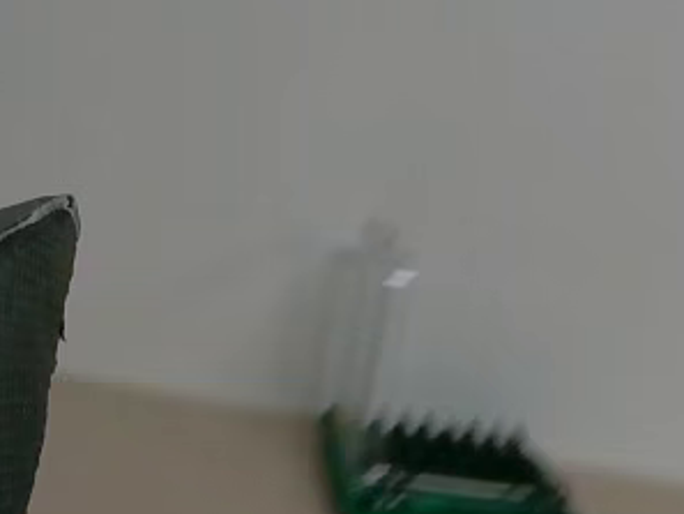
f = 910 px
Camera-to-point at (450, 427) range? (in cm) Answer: 68.0 cm.
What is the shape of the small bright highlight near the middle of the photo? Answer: The highlight is a slanted, four-sided shape.
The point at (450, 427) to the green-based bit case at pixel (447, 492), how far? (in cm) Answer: 10.9 cm.
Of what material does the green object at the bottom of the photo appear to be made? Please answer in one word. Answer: Plastic
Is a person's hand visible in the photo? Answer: No, no person's hand is visible in the photo.
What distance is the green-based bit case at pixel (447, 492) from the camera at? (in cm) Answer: 57.4 cm.
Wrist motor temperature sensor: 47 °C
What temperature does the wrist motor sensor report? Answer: 47 °C
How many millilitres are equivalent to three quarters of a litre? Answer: 750 millilitres
